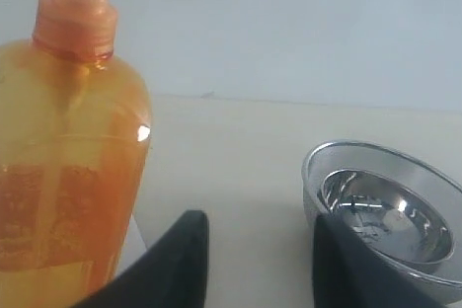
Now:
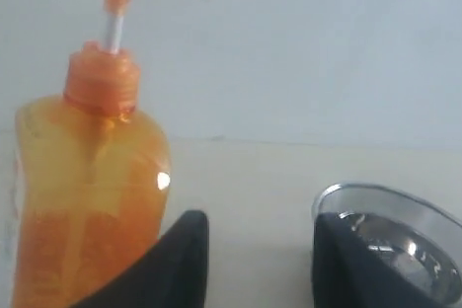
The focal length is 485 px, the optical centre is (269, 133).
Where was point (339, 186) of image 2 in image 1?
[329, 143]
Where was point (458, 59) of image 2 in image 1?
[456, 15]
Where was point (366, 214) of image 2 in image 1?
[357, 172]
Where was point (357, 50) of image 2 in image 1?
[353, 3]
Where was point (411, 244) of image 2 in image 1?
[401, 201]
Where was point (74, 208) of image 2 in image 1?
[47, 161]
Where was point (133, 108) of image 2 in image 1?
[111, 54]
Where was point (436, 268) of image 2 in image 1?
[426, 225]
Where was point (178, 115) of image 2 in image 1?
[165, 69]
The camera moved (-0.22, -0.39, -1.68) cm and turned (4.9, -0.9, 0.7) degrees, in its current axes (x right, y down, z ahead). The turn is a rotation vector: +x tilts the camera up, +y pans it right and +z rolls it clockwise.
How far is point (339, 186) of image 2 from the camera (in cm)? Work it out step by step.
Match in image 1: (329, 143)
Lens distortion: small
With the camera's turn undone = (329, 143) rotated by (-4.9, 0.9, -0.7) degrees = (337, 184)
Parallax in x = 337 - 339 = -2 px, too small to triangulate
Depth ≈ 56.8 cm
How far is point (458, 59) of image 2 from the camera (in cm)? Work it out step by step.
Match in image 1: (456, 15)
Lens distortion: small
With the camera's turn undone = (456, 15) rotated by (-4.9, 0.9, -0.7) degrees = (460, 55)
Parallax in y = 55 - 59 = -4 px, too small to triangulate
Depth ≈ 84.4 cm
